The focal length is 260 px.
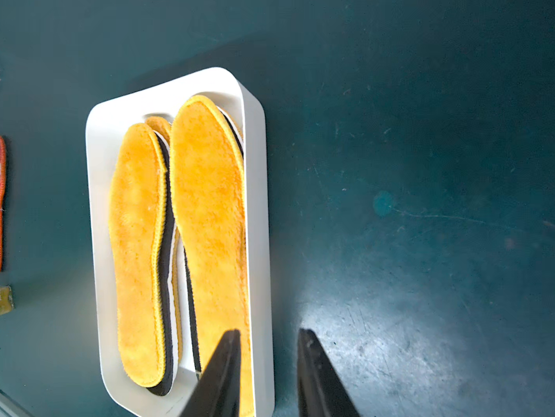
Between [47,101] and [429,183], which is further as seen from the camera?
[47,101]

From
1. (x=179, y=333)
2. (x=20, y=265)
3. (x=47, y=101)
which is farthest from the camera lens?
(x=20, y=265)

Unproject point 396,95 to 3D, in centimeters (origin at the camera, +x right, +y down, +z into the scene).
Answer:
(7.4, -6.6, 16.9)

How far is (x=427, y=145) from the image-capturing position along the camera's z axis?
0.539ft

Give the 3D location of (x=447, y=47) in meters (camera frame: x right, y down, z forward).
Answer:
(0.097, -0.086, 0.157)

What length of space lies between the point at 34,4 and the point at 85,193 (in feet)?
0.936

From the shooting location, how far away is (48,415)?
408mm

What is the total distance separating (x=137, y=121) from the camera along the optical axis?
25.9 centimetres

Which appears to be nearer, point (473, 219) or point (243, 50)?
point (473, 219)

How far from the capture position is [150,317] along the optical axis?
24.0 centimetres

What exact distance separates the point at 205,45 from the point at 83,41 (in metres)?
0.205

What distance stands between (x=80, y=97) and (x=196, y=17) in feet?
0.665

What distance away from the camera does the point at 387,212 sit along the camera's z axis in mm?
176

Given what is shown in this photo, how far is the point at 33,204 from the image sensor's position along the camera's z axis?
389mm

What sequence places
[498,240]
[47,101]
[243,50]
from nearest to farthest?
[498,240] < [243,50] < [47,101]

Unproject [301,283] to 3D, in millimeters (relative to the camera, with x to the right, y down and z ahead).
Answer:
(18, 53, 205)

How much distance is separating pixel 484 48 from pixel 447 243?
0.334 feet

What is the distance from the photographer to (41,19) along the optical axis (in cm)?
34.8

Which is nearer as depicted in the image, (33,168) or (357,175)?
(357,175)

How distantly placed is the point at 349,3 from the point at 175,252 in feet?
0.753

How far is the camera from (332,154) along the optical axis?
18.8cm

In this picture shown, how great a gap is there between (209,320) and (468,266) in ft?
0.584

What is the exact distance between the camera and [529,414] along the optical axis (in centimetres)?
15.4
